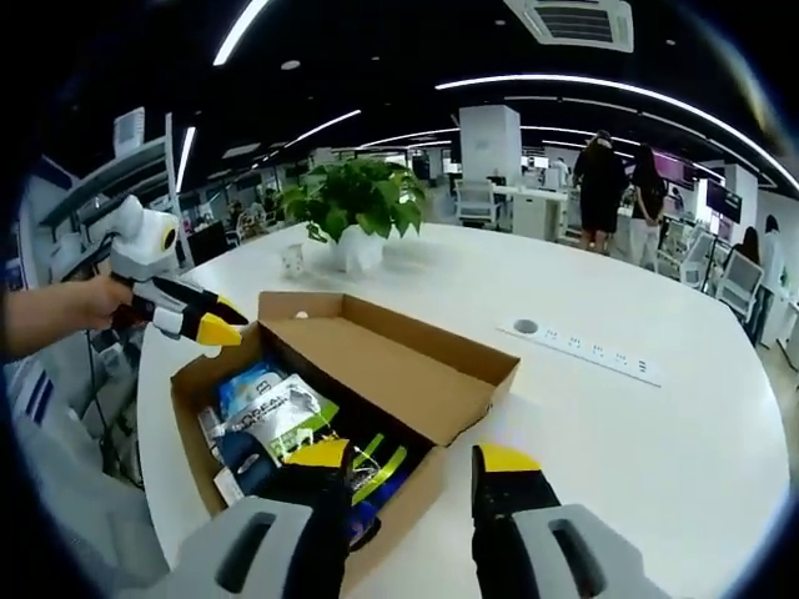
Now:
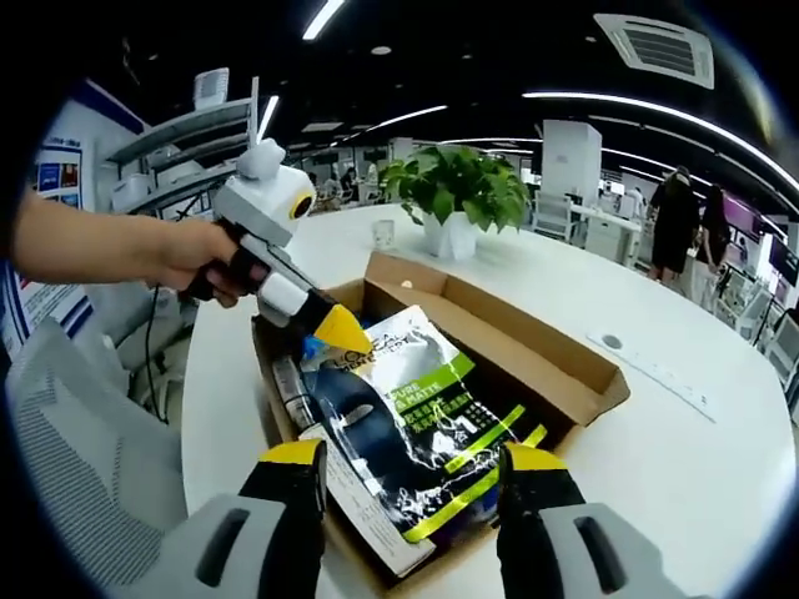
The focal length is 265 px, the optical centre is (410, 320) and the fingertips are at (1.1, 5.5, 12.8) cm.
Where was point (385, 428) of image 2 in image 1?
[268, 469]
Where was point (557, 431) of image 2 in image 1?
[418, 451]
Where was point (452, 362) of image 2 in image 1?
[321, 410]
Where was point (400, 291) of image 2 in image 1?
[293, 324]
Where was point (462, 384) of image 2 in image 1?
[329, 426]
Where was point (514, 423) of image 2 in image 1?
[375, 451]
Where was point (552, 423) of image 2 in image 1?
[412, 445]
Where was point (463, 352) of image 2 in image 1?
[331, 398]
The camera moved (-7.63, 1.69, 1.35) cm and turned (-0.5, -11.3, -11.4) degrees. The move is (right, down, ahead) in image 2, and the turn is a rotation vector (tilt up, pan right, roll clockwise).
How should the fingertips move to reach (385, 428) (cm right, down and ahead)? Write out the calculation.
In image 1: (268, 469)
Lens distortion: too large to triangulate
Depth ≈ 16.5 cm
Right of the camera ≈ -1.7 cm
Down from the camera ≈ 7.2 cm
Offset = (right, down, depth) - fingertips = (-1.7, 7.2, 16.5) - (1.1, 5.5, 12.8) = (-2.8, 1.7, 3.7) cm
Is that point where the fingertips would close? no
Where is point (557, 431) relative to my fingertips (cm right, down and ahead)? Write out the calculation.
In image 1: (418, 451)
Lens distortion: too large to triangulate
Depth ≈ 14.9 cm
Right of the camera ≈ 10.0 cm
Down from the camera ≈ 7.5 cm
Offset = (right, down, depth) - fingertips = (10.0, 7.5, 14.9) - (1.1, 5.5, 12.8) = (8.9, 2.0, 2.1) cm
Is that point where the fingertips would close? no
